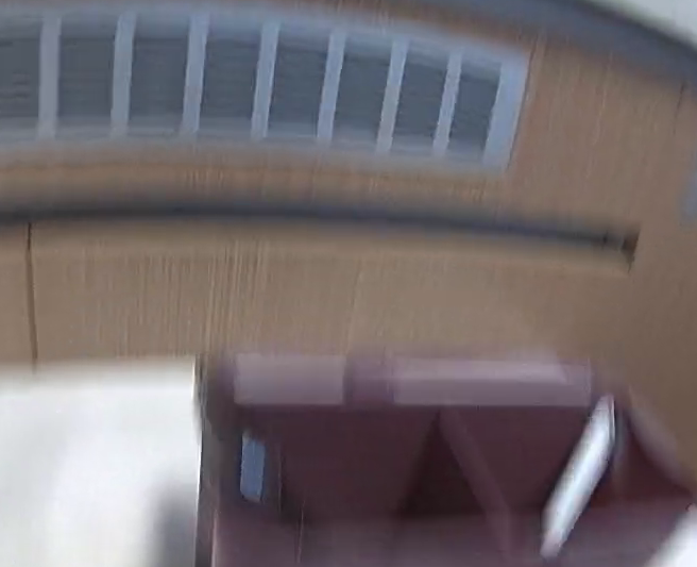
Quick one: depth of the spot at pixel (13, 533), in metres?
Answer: 0.250
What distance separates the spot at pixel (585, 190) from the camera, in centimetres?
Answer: 44.2
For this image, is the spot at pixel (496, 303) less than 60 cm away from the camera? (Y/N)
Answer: Y.
